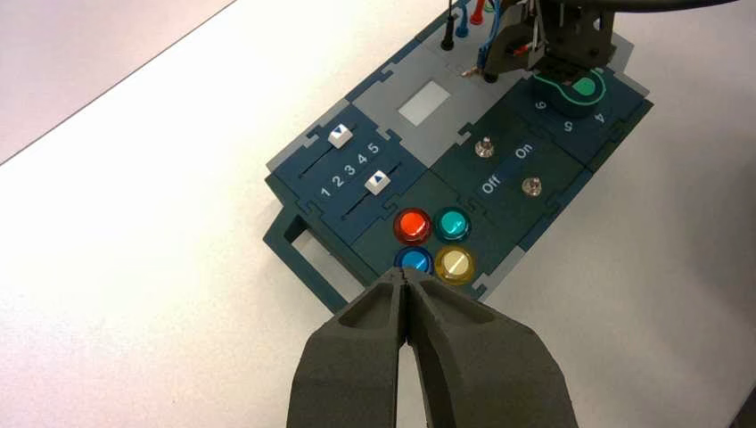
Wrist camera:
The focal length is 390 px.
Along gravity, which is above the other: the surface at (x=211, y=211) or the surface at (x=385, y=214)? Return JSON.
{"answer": "surface at (x=385, y=214)"}
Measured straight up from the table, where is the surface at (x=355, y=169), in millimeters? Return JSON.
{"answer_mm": 85}
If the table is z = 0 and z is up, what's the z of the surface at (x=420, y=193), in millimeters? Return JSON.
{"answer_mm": 85}
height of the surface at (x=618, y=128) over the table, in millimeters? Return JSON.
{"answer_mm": 86}
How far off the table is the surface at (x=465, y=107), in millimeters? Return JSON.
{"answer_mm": 85}
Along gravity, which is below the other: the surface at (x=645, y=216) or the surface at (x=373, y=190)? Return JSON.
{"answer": "surface at (x=645, y=216)"}
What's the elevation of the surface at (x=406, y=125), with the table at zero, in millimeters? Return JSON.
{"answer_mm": 84}
